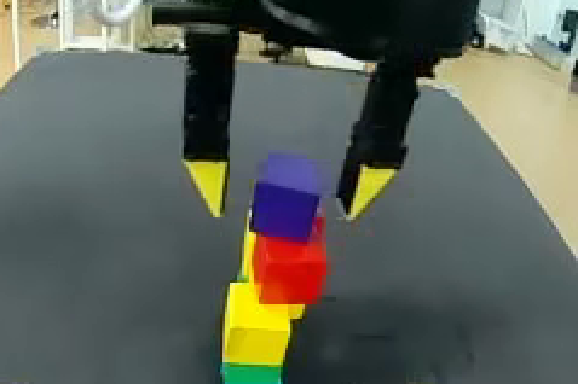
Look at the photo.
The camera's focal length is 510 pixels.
Depth to the yellow cube at (255,327), please. I need it in m. Leave out the unit. 0.243
What gripper opening do I need for the yellow cube at (255,327), in m? Leave out the unit. 0.031
How wide should I open the fingers to get around the purple cube at (286,194), in m? Leave out the unit. 0.030
